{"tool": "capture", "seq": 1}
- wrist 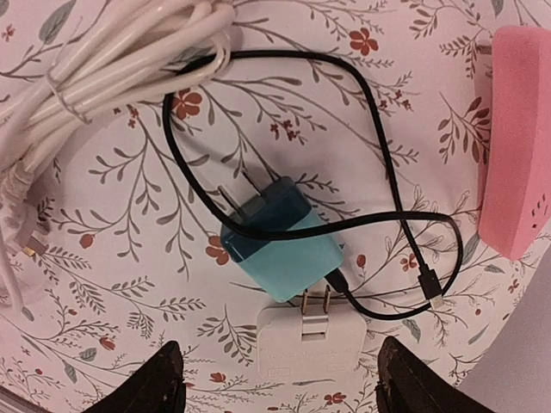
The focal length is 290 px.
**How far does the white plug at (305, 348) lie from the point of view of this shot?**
approximately 15.7 centimeters

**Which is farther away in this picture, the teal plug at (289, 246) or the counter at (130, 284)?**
the counter

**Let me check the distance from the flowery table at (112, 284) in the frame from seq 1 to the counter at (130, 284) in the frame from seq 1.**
approximately 1.2 centimeters

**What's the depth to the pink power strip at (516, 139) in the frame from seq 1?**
approximately 11.0 centimeters

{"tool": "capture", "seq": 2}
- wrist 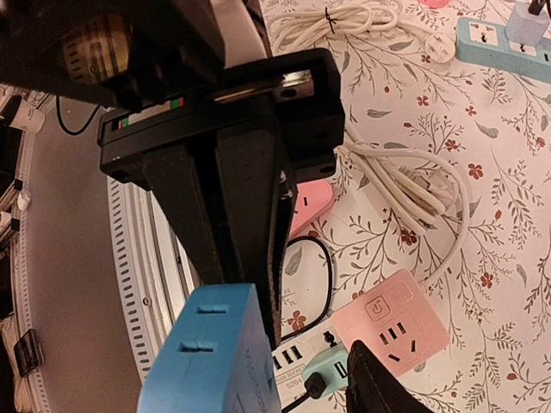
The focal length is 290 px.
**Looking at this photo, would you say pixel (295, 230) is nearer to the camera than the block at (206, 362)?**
no

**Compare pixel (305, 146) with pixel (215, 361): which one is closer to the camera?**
pixel (215, 361)

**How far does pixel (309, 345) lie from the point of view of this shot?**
approximately 23.1 centimeters

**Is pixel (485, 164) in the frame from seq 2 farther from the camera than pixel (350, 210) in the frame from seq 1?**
yes

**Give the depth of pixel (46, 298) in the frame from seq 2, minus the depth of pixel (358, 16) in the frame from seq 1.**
30.1 centimeters

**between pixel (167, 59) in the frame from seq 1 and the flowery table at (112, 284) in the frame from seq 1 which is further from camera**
the flowery table at (112, 284) in the frame from seq 1

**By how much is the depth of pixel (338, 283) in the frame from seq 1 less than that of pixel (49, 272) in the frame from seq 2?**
27.8 centimeters

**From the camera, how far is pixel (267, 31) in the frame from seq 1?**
approximately 11.9 centimeters

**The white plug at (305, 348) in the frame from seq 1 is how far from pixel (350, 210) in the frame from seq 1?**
approximately 8.4 centimeters

